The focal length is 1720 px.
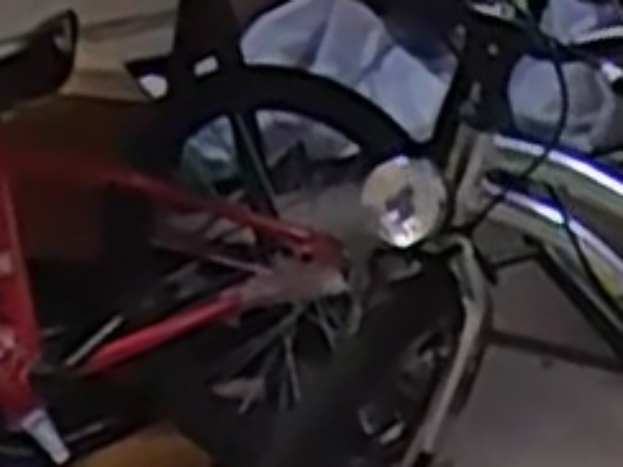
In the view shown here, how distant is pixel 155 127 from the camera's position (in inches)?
84.88

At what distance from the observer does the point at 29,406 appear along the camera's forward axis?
6.234ft

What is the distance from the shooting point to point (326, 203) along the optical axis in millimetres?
2935

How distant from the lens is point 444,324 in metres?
1.675

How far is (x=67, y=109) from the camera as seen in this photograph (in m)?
2.035

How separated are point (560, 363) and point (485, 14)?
0.977 meters

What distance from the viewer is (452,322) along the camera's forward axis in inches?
65.70

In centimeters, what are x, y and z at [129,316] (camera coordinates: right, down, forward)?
(-18.6, 8.7, 183.1)

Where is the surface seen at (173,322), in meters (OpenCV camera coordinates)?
(-0.146, 0.095, 1.882)

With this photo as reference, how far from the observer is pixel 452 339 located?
5.539 feet

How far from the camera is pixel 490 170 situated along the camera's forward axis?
156.3 centimetres

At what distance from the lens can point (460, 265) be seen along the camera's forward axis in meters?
1.617

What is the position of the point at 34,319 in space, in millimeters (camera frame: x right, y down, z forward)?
(-305, 97, 1982)
